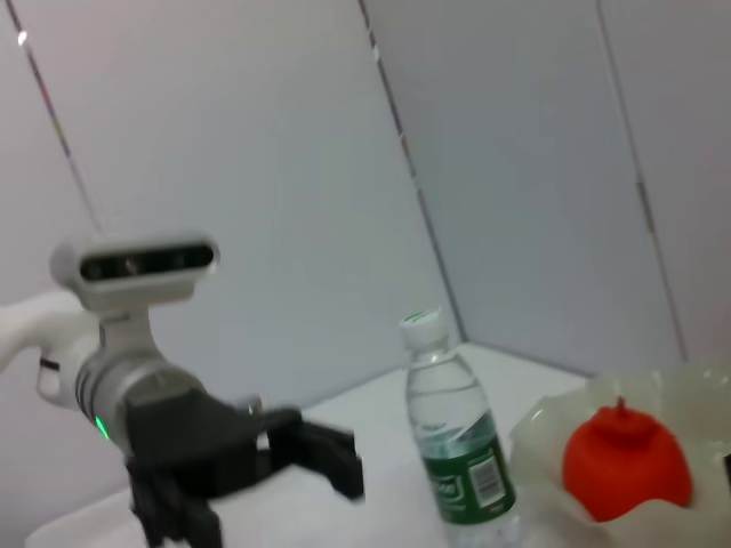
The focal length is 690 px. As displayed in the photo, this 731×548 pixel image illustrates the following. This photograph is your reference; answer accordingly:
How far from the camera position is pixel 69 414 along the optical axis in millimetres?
802

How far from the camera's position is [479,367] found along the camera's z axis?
33.51 inches

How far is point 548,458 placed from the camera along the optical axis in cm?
52.8

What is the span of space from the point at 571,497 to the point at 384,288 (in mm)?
504

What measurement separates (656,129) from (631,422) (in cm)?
22.2

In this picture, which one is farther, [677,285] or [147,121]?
[147,121]

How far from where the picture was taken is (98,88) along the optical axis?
0.782 metres

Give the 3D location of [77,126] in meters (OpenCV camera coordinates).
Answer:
(-0.331, -0.167, 0.780)

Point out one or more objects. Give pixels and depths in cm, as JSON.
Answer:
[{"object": "orange", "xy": [627, 458], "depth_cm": 46.6}, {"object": "upright bottle", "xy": [454, 438], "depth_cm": 47.4}, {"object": "plate", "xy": [548, 428], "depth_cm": 55.2}]

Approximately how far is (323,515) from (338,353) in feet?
1.036

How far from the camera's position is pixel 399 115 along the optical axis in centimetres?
89.3

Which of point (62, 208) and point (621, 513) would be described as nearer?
point (621, 513)

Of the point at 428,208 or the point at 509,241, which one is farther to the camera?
the point at 428,208

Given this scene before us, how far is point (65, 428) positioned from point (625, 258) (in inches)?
25.07

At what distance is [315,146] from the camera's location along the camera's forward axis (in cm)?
86.9

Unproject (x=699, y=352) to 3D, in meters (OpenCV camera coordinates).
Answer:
(0.270, 0.063, 0.577)

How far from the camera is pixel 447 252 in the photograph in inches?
36.03

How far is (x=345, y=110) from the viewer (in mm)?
878
